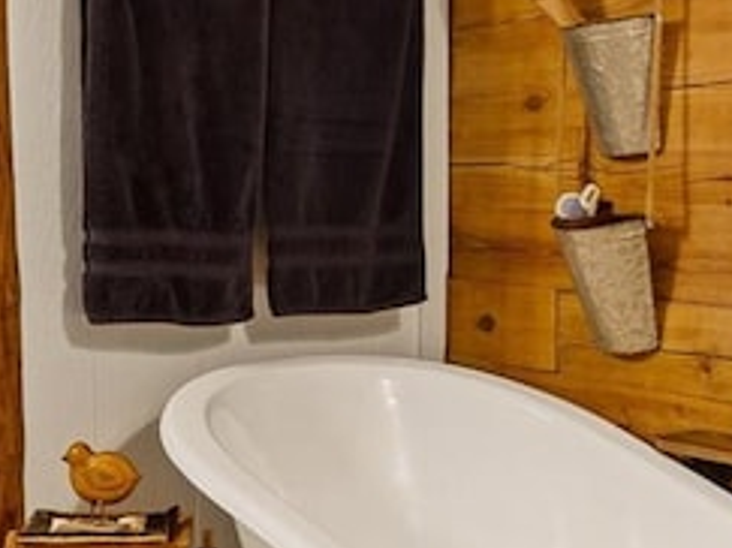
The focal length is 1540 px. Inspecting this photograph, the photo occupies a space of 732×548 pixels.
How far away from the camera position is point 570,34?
2973 millimetres

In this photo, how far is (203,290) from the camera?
2.93m

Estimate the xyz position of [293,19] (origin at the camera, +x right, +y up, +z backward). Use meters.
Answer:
(-0.14, 0.51, -3.04)

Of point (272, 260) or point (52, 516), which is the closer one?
point (52, 516)

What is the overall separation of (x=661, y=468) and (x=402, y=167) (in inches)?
34.3

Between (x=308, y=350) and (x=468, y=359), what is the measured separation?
383 millimetres

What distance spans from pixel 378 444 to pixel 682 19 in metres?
0.99

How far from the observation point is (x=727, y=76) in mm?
2873

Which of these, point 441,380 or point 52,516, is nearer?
point 52,516

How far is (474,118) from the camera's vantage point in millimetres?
3383

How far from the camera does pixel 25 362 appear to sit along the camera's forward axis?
2.88 m

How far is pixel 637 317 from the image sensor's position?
2.98 metres

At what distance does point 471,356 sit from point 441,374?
1.27 feet

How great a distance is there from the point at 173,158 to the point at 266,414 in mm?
511

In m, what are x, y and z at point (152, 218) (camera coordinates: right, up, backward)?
(-0.40, 0.10, -2.87)

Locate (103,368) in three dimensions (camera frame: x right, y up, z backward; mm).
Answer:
(-509, -185, -2984)

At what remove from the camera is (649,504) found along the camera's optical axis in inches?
106

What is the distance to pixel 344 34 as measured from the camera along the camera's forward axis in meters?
3.11

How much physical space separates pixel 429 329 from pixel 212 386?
780mm

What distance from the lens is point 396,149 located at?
321 cm

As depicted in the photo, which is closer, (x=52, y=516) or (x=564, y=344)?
(x=52, y=516)
